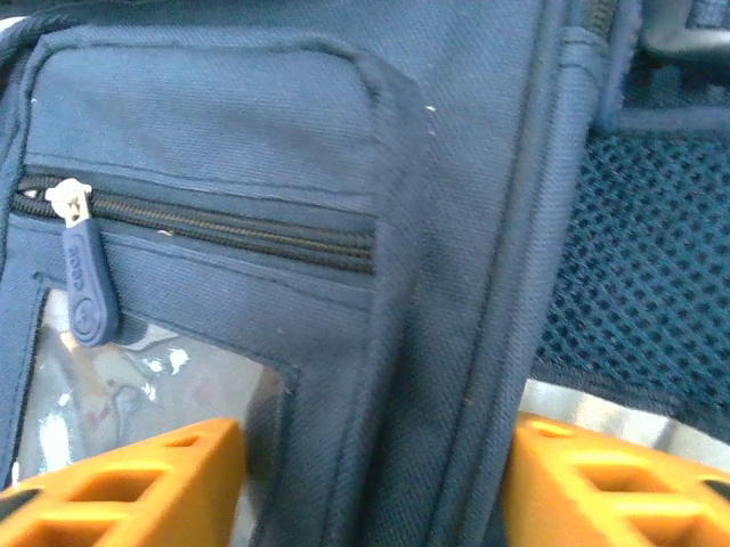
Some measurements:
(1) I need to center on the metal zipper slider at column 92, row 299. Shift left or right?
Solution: Pretty sure it's left.
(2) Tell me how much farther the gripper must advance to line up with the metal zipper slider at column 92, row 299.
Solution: The metal zipper slider at column 92, row 299 is 0.024 m ahead.
